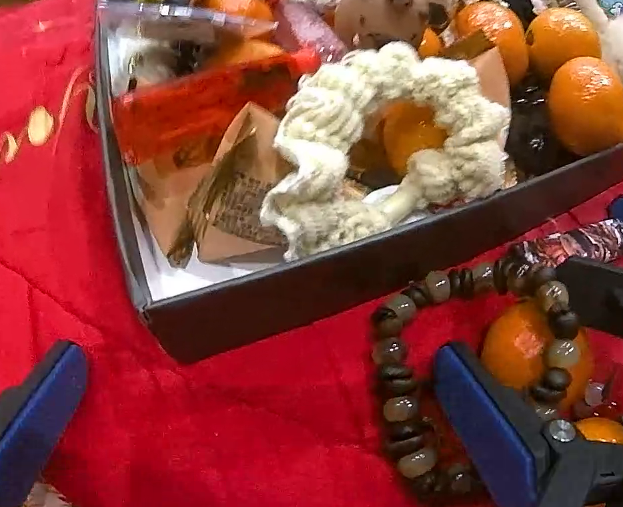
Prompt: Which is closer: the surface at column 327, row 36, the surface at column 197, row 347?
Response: the surface at column 197, row 347

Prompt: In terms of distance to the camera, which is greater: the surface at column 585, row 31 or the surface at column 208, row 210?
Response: the surface at column 585, row 31

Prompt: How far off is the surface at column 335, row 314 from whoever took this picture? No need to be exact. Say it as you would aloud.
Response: thirteen centimetres

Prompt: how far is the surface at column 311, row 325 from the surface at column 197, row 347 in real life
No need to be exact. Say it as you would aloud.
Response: four centimetres

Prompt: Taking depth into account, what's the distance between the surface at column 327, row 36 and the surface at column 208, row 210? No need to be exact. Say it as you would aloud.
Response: ten centimetres

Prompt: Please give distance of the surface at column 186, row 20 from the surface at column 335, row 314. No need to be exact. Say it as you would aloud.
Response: eleven centimetres

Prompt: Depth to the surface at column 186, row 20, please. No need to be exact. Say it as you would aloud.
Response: twelve centimetres

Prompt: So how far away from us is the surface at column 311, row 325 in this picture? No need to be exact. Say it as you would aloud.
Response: twelve centimetres

